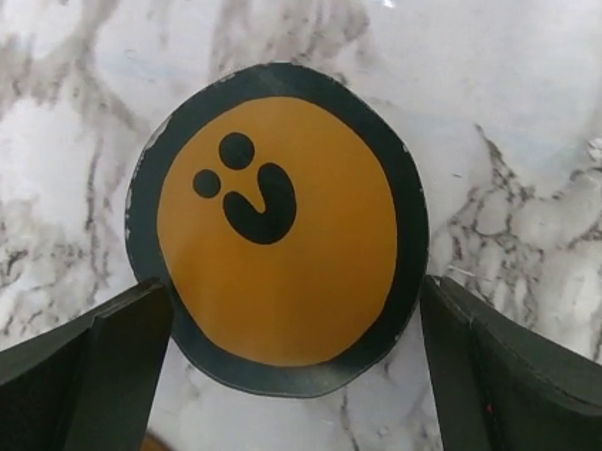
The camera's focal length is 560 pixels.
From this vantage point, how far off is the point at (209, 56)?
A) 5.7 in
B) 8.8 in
A)
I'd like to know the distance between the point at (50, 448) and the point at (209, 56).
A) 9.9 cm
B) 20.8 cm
A)
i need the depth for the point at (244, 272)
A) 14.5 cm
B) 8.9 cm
A)
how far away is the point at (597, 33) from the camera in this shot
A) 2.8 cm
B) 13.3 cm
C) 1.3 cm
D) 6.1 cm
B)
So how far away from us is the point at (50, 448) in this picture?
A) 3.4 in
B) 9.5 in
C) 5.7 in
A)
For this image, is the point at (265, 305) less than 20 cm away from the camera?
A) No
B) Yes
B)
